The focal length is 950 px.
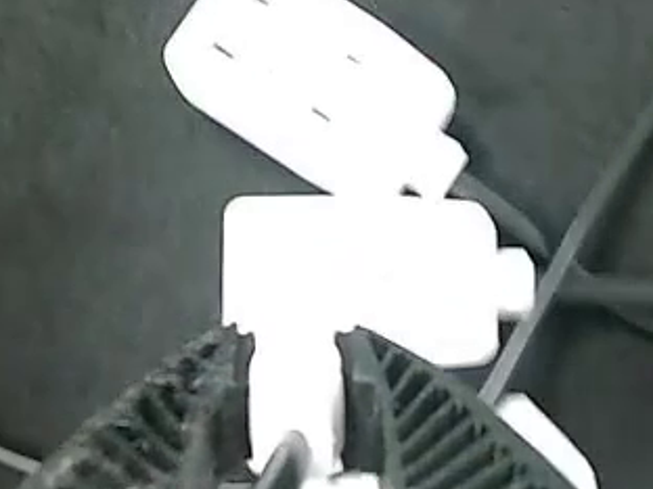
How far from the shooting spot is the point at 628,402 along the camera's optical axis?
18.0cm

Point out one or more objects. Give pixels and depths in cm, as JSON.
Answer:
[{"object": "white plug", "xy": [304, 431], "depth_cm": 12.3}]

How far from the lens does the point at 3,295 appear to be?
20.2 cm

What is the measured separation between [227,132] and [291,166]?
2.4 centimetres

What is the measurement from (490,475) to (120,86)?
13.2 cm

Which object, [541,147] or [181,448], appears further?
[541,147]

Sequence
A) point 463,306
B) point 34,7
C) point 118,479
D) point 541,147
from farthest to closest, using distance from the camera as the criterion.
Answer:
point 34,7 > point 541,147 > point 463,306 > point 118,479

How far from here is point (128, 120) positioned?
0.202 metres

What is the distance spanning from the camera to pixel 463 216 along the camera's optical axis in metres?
0.168

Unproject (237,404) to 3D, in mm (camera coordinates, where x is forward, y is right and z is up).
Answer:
(120, -11, -20)

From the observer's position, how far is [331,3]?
180 mm

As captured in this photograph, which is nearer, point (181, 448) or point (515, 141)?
point (181, 448)

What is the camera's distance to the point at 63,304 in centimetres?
20.0

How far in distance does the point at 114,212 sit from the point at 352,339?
0.085m

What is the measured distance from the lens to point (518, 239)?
7.27 inches

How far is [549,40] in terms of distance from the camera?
0.189 m

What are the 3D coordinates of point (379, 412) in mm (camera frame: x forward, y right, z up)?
(117, 7, -21)

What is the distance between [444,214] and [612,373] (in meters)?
0.047
